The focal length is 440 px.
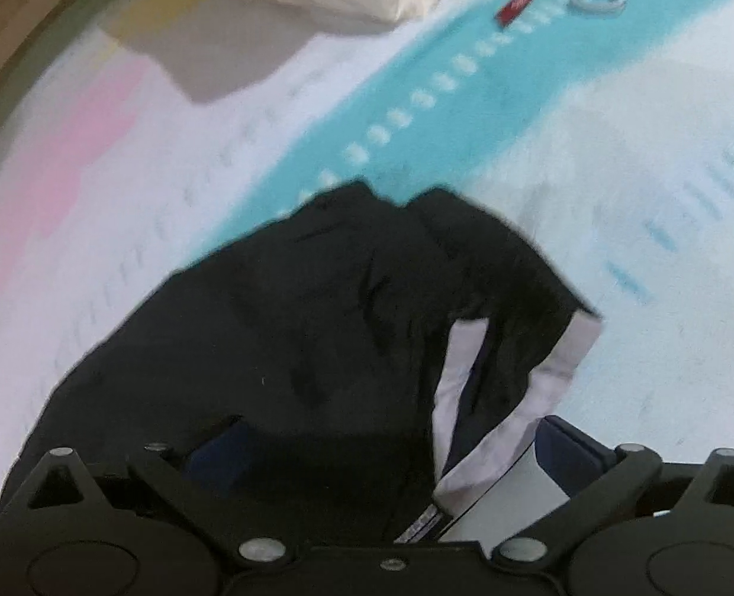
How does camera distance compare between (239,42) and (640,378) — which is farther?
(239,42)

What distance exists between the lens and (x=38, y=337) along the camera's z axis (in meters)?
0.30

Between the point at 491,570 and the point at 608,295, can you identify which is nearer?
the point at 491,570

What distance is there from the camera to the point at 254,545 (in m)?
0.06

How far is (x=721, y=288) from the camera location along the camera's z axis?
5.91 inches

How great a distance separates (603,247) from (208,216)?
0.22 metres

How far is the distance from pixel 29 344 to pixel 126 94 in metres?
0.27

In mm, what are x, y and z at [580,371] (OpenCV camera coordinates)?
(85, 29, 162)

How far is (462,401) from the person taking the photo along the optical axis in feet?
0.50

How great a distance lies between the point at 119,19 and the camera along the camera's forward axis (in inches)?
21.34

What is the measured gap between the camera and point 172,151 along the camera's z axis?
11.93 inches

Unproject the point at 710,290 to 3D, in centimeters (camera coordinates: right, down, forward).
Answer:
(14.9, -0.6, 15.2)

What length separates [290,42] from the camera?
0.986 ft

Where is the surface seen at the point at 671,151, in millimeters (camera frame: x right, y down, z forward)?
(153, -78, 178)

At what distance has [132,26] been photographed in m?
0.49

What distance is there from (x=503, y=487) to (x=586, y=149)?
164 millimetres

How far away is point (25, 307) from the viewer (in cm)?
33.0

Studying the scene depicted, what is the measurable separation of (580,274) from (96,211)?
14.17 inches

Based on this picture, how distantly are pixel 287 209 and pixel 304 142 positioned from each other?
1.84 inches

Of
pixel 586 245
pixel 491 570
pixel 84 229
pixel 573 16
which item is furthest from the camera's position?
pixel 84 229

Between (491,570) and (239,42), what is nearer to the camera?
(491,570)

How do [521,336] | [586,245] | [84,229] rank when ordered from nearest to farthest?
[521,336], [586,245], [84,229]

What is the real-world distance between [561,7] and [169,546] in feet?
1.09
